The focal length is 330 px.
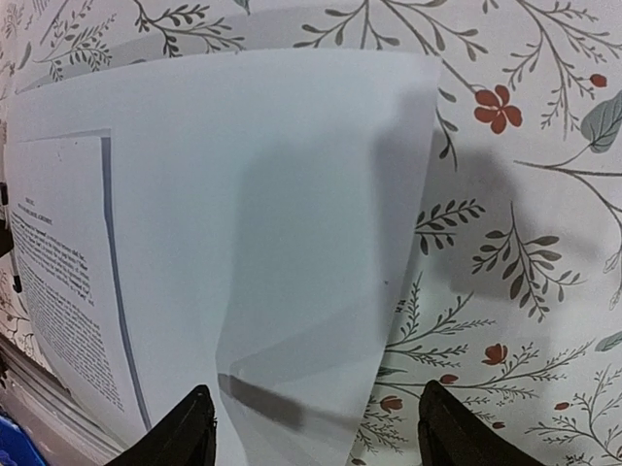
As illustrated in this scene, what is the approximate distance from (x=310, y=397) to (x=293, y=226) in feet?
0.276

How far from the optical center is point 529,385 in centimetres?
12.5

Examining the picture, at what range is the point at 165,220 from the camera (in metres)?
0.141

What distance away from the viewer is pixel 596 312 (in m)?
0.108

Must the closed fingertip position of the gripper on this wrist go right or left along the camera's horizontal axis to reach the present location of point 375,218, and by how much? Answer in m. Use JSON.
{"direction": "right", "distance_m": 0.022}

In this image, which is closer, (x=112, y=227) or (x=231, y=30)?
(x=231, y=30)

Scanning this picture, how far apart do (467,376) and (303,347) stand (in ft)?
0.256

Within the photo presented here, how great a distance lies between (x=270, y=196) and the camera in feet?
0.412

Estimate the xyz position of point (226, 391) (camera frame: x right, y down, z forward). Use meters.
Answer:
(-0.044, 0.082, 0.153)

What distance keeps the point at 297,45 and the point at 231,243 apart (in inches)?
3.35

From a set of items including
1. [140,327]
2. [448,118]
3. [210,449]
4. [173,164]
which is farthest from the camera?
[140,327]

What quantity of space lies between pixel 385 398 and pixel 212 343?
3.50 inches

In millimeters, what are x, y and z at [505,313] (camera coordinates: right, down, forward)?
(81, 34, 121)

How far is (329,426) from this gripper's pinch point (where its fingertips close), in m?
0.076

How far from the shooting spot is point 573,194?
0.101 m

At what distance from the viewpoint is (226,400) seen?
154 mm

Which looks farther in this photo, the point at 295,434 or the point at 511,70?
the point at 295,434

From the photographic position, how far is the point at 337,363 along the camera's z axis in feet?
0.458

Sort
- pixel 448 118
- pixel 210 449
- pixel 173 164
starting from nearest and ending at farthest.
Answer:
1. pixel 210 449
2. pixel 448 118
3. pixel 173 164

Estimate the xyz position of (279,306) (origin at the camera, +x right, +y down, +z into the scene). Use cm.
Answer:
(-1.4, 3.1, 13.6)

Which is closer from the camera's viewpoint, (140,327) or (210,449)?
(210,449)

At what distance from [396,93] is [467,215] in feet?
0.172

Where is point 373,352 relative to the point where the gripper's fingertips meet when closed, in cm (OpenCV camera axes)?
(2.6, 0.1, 4.5)

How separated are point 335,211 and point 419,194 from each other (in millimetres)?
32

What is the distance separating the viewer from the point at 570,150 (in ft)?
0.321

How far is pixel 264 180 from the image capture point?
4.92 inches

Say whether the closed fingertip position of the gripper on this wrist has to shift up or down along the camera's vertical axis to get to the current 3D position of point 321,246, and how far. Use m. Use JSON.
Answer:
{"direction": "up", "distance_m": 0.047}
